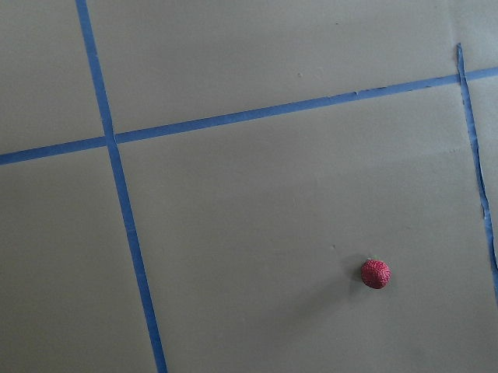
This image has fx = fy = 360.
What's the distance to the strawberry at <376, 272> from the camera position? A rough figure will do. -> Somewhere near 38 centimetres.
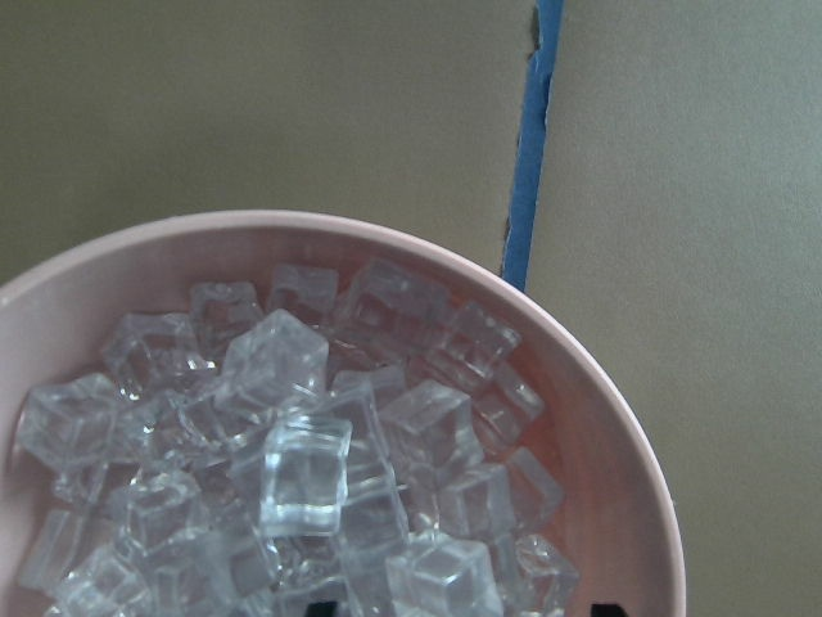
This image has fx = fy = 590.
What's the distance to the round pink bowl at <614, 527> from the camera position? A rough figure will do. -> Somewhere near 17 centimetres.
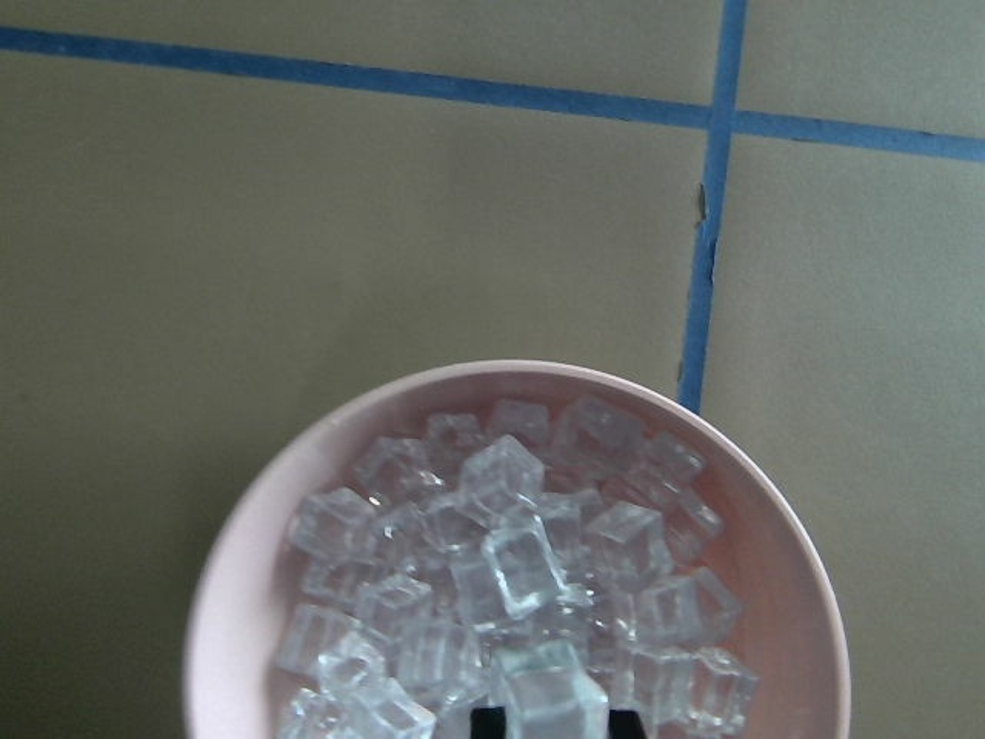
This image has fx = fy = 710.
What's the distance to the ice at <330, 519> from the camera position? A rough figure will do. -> Somewhere near 26 centimetres.
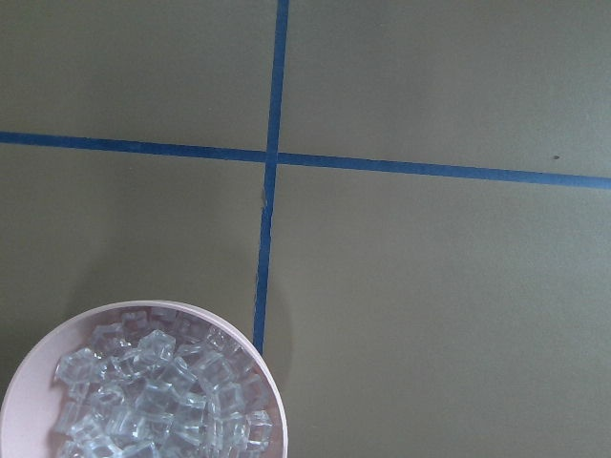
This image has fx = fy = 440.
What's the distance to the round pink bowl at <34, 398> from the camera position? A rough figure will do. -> Somewhere near 33 centimetres.
